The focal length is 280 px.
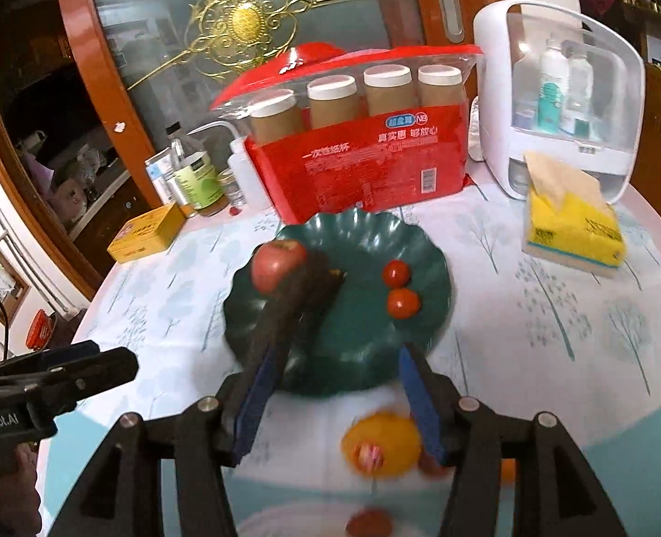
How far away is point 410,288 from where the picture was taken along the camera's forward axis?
0.922ft

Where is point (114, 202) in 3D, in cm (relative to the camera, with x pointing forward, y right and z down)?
(116.2, -116.8, -36.5)

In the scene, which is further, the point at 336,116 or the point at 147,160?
the point at 147,160

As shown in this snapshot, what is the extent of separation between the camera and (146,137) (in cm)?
48.8

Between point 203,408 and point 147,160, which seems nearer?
point 203,408

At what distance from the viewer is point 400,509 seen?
0.148m

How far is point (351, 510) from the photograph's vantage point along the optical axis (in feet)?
0.514

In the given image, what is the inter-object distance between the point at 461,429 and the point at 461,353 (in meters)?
0.177

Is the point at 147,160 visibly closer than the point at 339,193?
No

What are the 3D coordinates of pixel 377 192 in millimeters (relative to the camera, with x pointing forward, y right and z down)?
(361, 62, -101)

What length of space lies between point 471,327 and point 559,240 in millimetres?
149

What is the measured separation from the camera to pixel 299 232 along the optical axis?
1.210 ft

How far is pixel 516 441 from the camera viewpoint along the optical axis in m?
0.060

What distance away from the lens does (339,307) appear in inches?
11.33

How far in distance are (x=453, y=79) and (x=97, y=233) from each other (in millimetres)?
1526

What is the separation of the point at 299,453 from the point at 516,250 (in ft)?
1.041

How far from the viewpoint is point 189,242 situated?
0.476 m
